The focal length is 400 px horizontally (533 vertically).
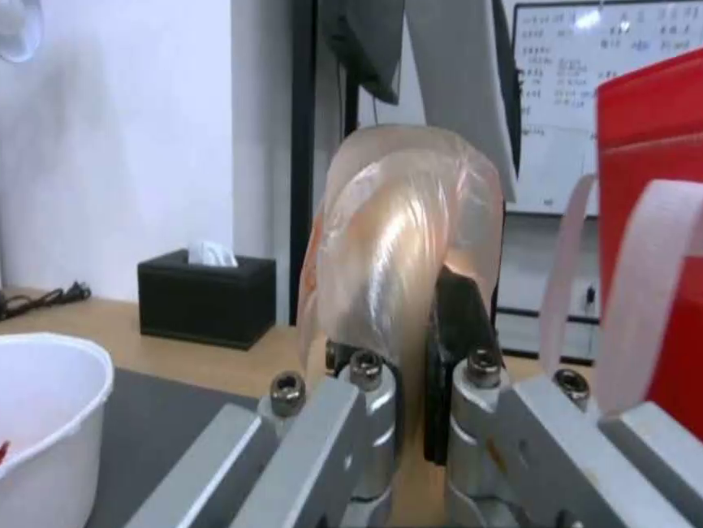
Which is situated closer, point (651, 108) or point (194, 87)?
point (651, 108)

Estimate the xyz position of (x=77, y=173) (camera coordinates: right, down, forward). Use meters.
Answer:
(-0.556, -0.138, 0.818)

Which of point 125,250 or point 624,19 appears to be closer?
point 125,250

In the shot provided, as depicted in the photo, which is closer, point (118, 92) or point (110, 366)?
point (110, 366)

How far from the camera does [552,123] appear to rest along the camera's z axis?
241.5cm

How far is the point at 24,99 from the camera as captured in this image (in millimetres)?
816

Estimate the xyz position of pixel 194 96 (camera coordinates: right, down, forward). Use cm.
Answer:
(-29.6, -23.7, 75.6)

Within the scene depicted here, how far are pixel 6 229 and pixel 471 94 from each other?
146.3 centimetres

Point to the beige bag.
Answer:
(401, 254)

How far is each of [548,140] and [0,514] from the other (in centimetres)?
279.2

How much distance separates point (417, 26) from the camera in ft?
5.619

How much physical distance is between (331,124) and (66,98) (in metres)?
0.794

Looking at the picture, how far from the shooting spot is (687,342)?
0.143 meters

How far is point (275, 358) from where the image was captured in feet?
2.074

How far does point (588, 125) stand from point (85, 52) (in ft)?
8.418

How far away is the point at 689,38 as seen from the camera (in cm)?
220.4

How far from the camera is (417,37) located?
1.730 meters

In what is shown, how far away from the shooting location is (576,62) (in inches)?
91.75
